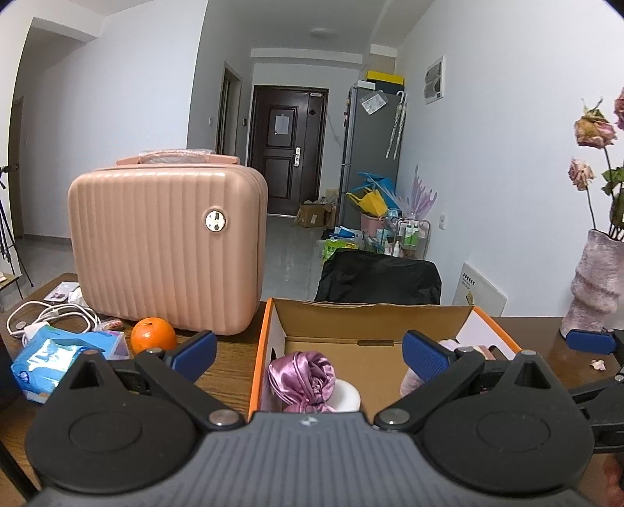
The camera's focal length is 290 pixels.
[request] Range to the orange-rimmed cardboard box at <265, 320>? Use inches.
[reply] 13
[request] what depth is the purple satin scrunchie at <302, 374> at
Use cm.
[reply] 25
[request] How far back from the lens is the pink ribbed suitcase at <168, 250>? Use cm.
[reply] 35
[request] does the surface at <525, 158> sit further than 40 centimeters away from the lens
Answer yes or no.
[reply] yes
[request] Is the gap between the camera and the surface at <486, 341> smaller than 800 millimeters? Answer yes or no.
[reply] yes
